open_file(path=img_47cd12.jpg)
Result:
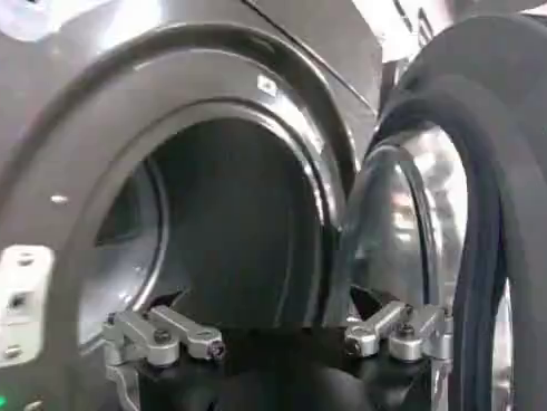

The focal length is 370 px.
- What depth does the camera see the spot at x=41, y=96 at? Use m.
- Roughly 0.241 m
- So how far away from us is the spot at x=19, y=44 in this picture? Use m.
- Roughly 0.230 m
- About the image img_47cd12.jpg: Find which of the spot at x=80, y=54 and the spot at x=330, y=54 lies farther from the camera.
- The spot at x=330, y=54
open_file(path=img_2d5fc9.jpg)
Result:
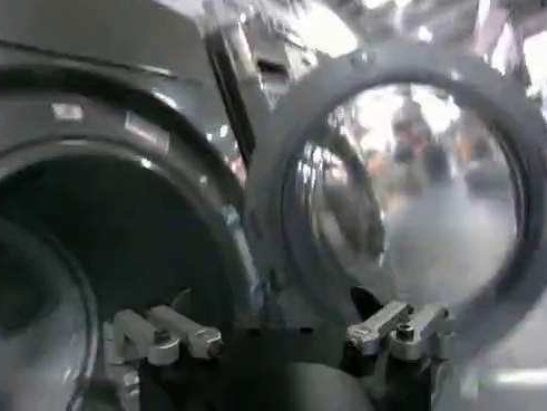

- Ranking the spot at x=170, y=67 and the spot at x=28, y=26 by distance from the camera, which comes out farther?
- The spot at x=170, y=67
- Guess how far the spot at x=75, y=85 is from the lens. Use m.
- Roughly 0.429 m
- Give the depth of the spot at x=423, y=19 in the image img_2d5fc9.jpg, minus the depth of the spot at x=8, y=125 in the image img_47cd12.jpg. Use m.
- 7.064 m
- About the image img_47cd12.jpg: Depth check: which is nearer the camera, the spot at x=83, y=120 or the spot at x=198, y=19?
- The spot at x=83, y=120
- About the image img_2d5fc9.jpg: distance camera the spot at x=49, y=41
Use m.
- Roughly 0.398 m
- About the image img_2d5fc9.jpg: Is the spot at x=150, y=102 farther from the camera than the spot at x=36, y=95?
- Yes
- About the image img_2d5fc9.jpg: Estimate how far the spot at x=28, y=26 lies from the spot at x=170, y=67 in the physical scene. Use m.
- Roughly 0.213 m
